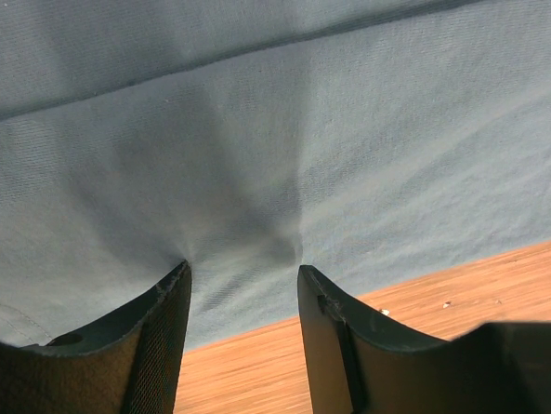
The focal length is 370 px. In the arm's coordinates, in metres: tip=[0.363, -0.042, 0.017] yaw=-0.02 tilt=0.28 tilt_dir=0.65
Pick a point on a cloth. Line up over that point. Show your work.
Cloth: at (250, 140)
Going straight down, the gripper lands at: (243, 260)
Error right in the image: about 0.002 m
Error up in the image: about 0.056 m
Image right, in the arm's axes = (cos(yaw), sin(yaw)) = (cos(-0.02), sin(-0.02)) = (1.000, -0.020)
Image up, in the arm's axes = (-sin(yaw), cos(yaw)) = (0.020, 1.000)
Move = error right * image right + error up * image up = 0.002 * (1.000, -0.020) + 0.056 * (0.020, 1.000) = (0.003, 0.056) m
Goal = tip + move = (0.363, -0.042) + (0.003, 0.056) = (0.366, 0.014) m
Length of the move = sqrt(0.003^2 + 0.056^2) = 0.056 m
Already lined up (within 0.02 m)? 0.056 >= 0.02, so no
